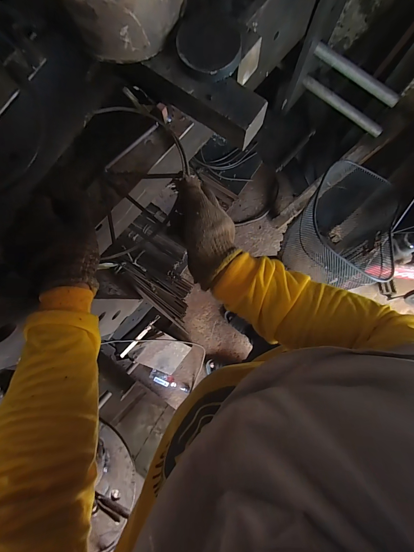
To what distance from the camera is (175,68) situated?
35.6 centimetres

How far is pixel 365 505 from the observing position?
14.6 centimetres

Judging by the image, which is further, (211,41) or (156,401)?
(156,401)

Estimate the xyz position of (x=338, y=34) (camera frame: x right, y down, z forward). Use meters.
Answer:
(0.425, -0.779, 0.884)

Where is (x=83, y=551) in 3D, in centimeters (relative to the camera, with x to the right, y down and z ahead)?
(-10.4, 23.1, 22.9)

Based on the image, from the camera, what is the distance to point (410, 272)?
803mm

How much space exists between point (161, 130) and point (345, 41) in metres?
0.906

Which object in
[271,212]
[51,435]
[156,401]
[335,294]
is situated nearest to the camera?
[51,435]

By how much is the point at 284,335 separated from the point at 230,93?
1.020 feet

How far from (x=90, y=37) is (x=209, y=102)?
0.521ft

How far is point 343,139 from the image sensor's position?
107.2 centimetres

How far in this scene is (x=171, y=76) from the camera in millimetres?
354

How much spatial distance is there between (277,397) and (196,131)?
0.486 m

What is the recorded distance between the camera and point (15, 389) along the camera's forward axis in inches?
10.59

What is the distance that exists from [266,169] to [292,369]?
3.769ft

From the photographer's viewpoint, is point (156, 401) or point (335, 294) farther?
point (156, 401)

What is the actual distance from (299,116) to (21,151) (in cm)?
99.7

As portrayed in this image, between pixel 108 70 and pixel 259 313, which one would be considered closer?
pixel 259 313

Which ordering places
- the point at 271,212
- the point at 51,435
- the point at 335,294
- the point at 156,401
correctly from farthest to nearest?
the point at 271,212, the point at 156,401, the point at 335,294, the point at 51,435

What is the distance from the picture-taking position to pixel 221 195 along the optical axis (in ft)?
3.118

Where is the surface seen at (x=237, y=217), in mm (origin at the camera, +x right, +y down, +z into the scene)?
(146, -283, 1320)

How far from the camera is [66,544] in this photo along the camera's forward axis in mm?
216

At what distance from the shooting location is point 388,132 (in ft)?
2.747
